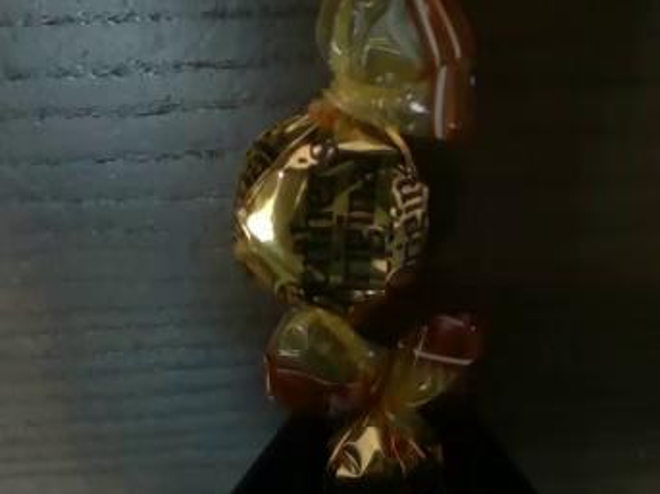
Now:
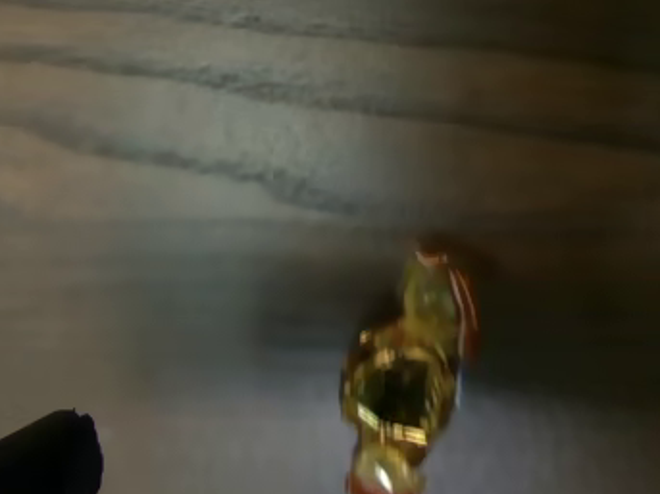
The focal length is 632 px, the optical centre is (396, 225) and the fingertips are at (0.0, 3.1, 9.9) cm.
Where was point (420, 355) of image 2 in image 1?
[365, 146]
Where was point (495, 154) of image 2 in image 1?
out of view
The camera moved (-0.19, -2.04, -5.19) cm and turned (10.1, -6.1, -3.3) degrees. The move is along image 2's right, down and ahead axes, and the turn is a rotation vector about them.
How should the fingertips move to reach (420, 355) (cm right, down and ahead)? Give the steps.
Match in image 1: (365, 146)
Lens distortion: small
Corrected for the turn = (365, 146) rotated by (-10.1, 6.1, 3.3) degrees = (434, 258)
Disparity in y = 258 - 355 = -97 px
Pixels from centre = 258 - 225 = 33 px
Depth = (focal length · move down - pixels from centre · move ahead) / disparity = (632 · (-2.04) - 33 · (-5.19)) / (-97) = (-1289.28 - (-171.27)) / (-97) = -1118.01 / (-97) = 11.5 cm
Right of the camera = (x - centre x) · depth / focal length = (420 - 396) · 11.5 / 632 = 0.4 cm
Down from the camera = (y - centre y) · depth / focal length = (355 - 225) · 11.5 / 632 = 2.4 cm
From the fingertips = (right, down, depth) - fingertips = (0.4, 2.4, 11.5) - (0.0, 3.1, 9.9) = (0.4, -0.7, 1.6) cm
If I closed now, would that point be between the fingertips? no
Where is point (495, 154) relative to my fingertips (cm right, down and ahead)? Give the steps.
Match in image 1: out of view, so can't triangulate
Depth ≈ 12.0 cm
Right of the camera = (x - centre x) · depth / focal length = (495 - 396) · 12.0 / 632 = 1.9 cm
Down from the camera = (y - centre y) · depth / focal length = (154 - 225) · 12.0 / 632 = -1.3 cm
From the fingertips = (right, down, depth) - fingertips = (1.9, -1.3, 12.0) - (0.0, 3.1, 9.9) = (1.9, -4.4, 2.1) cm
If I closed now, would that point be between the fingertips? no
